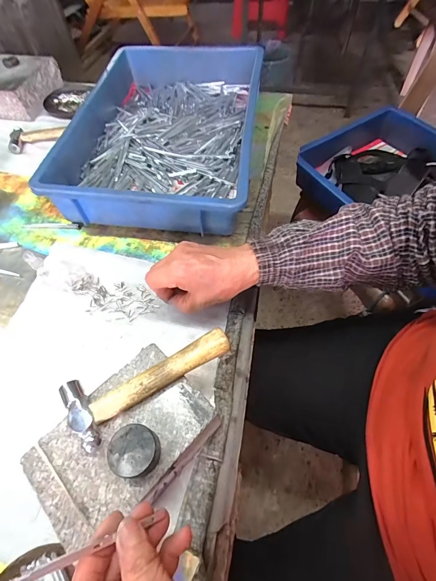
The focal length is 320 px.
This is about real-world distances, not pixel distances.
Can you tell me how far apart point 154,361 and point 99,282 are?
0.178 m

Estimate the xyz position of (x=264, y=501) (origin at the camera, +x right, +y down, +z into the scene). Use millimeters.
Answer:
(111, 505, 753)

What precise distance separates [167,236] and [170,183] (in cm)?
10.6

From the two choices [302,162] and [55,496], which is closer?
[55,496]

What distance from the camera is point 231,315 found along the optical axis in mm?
388

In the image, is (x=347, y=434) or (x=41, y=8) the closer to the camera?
(x=347, y=434)

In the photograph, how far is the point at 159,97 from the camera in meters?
0.660

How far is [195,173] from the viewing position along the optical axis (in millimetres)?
515

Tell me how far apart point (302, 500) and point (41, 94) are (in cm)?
108.9

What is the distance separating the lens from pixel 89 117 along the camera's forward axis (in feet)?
1.798

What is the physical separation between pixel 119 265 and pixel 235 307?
0.177 meters

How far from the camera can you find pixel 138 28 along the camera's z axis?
206.5 centimetres

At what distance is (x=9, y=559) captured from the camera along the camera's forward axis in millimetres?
272

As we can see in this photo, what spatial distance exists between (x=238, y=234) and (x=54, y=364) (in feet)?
0.972

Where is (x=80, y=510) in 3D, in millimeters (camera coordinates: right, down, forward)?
(-106, 171, 245)

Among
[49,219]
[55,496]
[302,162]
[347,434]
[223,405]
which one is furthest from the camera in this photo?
[302,162]

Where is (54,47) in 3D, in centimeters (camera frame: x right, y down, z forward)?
(-74.8, -111.1, 144.5)

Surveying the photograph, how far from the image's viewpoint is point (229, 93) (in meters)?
0.654

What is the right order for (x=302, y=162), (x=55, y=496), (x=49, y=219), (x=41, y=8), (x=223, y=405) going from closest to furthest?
(x=55, y=496) → (x=223, y=405) → (x=49, y=219) → (x=302, y=162) → (x=41, y=8)

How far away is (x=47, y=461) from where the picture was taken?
26.3 cm

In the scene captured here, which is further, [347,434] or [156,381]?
[347,434]

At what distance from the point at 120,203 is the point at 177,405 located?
0.905ft

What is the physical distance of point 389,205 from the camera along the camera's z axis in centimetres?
34.5
